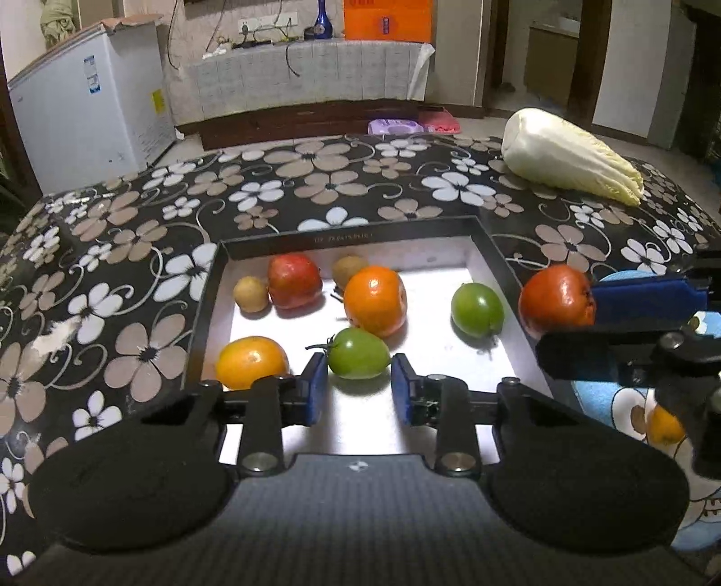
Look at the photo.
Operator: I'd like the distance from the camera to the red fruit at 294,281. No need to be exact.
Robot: about 20 cm
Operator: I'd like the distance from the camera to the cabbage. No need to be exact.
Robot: about 29 cm
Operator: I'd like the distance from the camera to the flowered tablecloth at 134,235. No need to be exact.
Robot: about 29 cm
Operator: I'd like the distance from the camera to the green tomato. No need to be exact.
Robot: about 16 cm
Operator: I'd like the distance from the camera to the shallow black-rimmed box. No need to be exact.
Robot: about 17 cm
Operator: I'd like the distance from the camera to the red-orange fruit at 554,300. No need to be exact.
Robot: about 10 cm
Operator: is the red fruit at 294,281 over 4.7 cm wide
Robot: no
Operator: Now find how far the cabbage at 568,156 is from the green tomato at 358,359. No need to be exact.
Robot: about 31 cm
